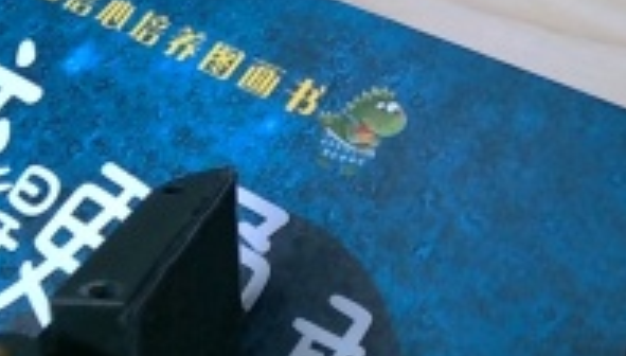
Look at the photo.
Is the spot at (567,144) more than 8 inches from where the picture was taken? No.
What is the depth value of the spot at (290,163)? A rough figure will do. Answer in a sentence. Relative to the camera, the spot at (290,163) sits at a depth of 4 inches.
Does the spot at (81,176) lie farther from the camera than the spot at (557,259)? Yes.
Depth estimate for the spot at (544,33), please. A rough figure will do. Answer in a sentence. The depth of the spot at (544,33) is 6 inches.
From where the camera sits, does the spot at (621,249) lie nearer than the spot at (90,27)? Yes.
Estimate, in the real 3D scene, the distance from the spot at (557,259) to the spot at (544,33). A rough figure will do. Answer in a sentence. The Euclidean distance from the spot at (557,259) to the spot at (544,33) measures 3 inches.
